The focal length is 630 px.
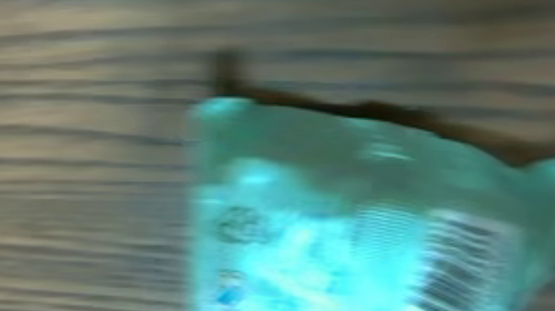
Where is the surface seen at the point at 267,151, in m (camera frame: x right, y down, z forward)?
(-0.002, -0.001, 0.135)

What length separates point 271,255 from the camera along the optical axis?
13.9cm

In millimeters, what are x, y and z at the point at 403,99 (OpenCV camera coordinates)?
(26, -12, 138)

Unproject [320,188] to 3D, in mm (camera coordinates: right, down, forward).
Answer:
(9, 7, 133)

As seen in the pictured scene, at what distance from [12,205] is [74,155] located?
2.8cm

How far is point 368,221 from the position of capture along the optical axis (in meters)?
0.133

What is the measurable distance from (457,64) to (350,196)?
0.034 meters

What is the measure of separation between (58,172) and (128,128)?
0.025 m

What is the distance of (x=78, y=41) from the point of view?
5.57 inches

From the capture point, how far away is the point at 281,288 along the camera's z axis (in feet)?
0.463

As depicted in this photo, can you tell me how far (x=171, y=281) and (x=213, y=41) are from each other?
0.070 metres

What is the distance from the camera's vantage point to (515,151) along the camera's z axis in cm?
14.0

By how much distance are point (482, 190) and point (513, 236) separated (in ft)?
0.036

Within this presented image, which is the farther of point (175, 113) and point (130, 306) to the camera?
point (130, 306)

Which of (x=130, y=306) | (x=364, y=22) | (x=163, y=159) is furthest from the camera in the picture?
(x=130, y=306)

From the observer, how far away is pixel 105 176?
0.518 feet

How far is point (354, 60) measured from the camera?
135mm

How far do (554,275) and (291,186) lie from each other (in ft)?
0.226

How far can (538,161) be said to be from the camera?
14.1 centimetres

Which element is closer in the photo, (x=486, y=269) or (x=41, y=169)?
(x=486, y=269)

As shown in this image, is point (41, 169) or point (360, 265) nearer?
point (360, 265)

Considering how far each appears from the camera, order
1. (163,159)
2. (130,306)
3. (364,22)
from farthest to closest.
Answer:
1. (130,306)
2. (163,159)
3. (364,22)

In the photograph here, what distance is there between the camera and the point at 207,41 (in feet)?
0.451
